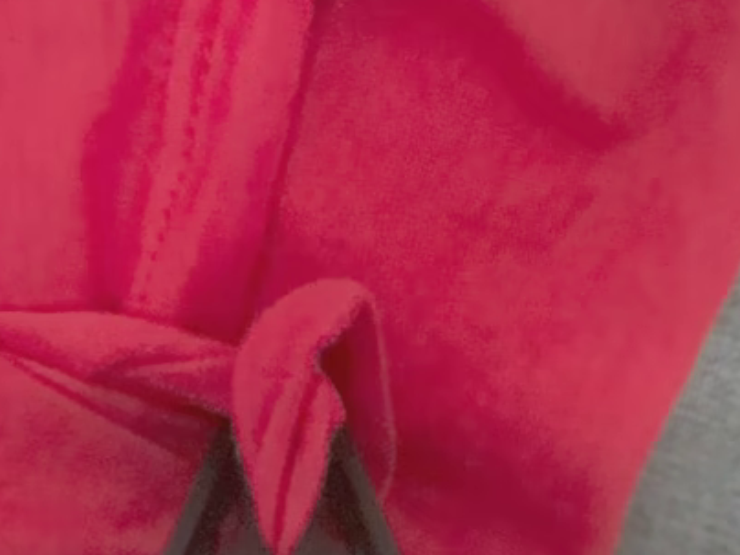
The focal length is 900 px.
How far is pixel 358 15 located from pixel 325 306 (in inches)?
1.36

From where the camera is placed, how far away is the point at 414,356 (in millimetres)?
96

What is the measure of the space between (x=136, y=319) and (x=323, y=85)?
33mm

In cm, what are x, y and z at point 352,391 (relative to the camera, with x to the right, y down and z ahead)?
(-0.2, 1.1, 9.3)

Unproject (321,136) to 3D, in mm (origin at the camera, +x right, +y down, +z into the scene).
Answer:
(-5, -16, 101)

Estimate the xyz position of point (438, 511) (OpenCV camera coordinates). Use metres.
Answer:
(0.007, 0.024, 0.096)

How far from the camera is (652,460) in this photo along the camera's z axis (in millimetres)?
102

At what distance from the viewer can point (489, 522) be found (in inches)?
3.77

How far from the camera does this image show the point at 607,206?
98mm

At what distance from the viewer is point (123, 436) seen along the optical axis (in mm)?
93

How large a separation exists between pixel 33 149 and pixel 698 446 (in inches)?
3.15

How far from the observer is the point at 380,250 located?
0.325 feet

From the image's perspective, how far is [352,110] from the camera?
0.102 metres

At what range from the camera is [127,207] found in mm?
98

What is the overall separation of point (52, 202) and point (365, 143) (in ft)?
0.116

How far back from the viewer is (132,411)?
0.094m
